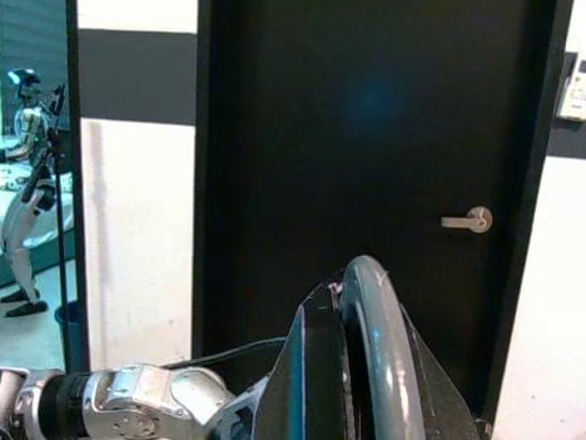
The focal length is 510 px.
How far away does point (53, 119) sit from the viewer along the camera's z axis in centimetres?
127.9

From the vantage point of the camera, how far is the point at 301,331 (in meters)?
0.089

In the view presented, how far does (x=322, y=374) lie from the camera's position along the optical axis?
0.080 metres

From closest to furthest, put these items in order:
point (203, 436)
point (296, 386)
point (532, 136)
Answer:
point (296, 386) < point (203, 436) < point (532, 136)

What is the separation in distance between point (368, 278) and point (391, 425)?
24 mm

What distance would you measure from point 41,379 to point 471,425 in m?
0.450

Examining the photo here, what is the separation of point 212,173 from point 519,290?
31.05 inches

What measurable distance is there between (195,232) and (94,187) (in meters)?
0.299

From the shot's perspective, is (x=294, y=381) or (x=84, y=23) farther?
(x=84, y=23)

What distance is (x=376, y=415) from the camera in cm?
6.6

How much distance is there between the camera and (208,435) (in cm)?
39.8

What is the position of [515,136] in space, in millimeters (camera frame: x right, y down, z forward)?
(507, -192, 1145)

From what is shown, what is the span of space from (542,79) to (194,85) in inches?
30.41

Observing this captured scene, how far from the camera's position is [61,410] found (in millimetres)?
430

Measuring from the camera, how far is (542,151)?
106.7 centimetres

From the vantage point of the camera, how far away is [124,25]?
121.9cm

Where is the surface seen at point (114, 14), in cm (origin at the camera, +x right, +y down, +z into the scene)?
(-42.5, -48.9, 121.9)

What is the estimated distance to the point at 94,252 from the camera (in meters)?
1.375

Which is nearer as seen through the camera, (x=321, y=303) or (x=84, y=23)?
(x=321, y=303)

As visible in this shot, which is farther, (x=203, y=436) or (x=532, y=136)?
(x=532, y=136)

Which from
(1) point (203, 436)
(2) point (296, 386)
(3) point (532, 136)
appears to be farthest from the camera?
(3) point (532, 136)

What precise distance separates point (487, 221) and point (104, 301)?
1.029 m

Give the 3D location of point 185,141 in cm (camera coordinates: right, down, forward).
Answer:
(-26.3, -19.4, 125.0)
